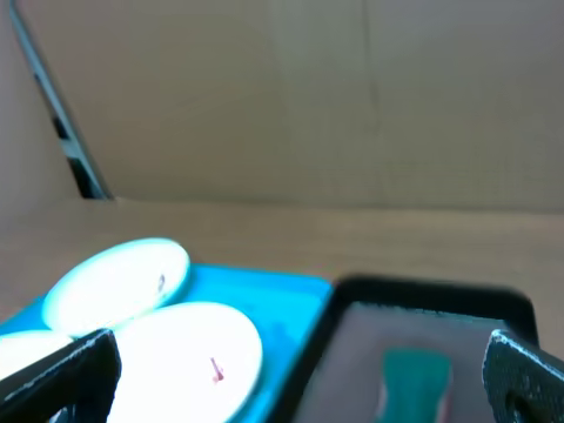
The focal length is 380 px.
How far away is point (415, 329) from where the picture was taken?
37.1 cm

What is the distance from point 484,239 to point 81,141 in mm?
931

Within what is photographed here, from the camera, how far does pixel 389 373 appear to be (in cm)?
30.0

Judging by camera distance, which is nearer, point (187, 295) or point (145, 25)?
point (187, 295)

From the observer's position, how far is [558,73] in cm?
45.2

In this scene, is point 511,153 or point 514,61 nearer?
point 514,61

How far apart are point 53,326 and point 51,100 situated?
691 millimetres

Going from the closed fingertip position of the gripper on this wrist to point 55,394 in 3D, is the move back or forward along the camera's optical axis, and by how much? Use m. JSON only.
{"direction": "back", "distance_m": 0.021}

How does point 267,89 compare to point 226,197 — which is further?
point 226,197

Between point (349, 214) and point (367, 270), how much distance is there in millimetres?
175

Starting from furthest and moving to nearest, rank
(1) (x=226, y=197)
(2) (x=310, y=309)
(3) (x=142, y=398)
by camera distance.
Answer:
(1) (x=226, y=197) → (2) (x=310, y=309) → (3) (x=142, y=398)

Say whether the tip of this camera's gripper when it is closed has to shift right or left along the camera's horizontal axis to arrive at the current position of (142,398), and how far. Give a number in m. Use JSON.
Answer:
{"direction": "left", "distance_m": 0.132}

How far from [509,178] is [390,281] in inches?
11.26

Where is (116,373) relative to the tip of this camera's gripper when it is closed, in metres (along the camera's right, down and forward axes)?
(-0.046, 0.006, 0.002)

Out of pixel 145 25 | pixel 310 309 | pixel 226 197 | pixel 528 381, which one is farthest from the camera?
pixel 226 197

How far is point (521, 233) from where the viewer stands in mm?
496

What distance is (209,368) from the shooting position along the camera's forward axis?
376mm

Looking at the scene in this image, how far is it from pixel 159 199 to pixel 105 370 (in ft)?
2.90

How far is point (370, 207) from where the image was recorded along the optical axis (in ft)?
2.16

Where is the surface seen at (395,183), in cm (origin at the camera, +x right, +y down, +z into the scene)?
(18.8, -4.6, 62.1)

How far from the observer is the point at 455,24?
1.565 ft

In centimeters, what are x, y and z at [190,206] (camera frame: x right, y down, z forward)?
(-19.2, -1.1, 82.2)

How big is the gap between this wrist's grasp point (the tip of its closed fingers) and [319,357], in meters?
0.29

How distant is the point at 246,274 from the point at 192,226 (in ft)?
0.84

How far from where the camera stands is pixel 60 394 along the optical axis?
0.07 m

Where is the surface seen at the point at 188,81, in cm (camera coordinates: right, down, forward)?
(-17.2, -24.1, 71.4)

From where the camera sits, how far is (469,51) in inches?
19.05
